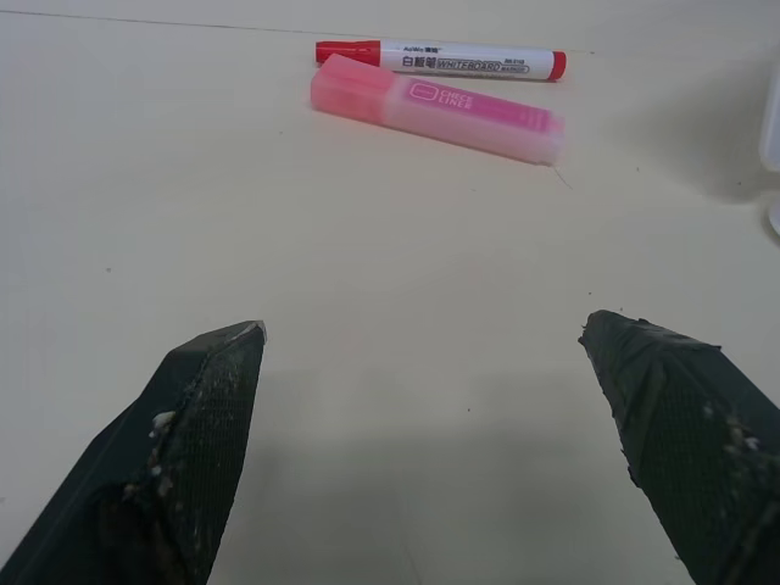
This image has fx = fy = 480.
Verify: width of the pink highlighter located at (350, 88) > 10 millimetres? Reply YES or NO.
YES.

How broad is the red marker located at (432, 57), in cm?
1.4

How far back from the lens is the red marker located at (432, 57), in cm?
22.4

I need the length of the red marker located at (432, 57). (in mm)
118

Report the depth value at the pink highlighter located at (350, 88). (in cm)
19.6

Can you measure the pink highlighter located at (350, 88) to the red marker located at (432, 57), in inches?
2.1

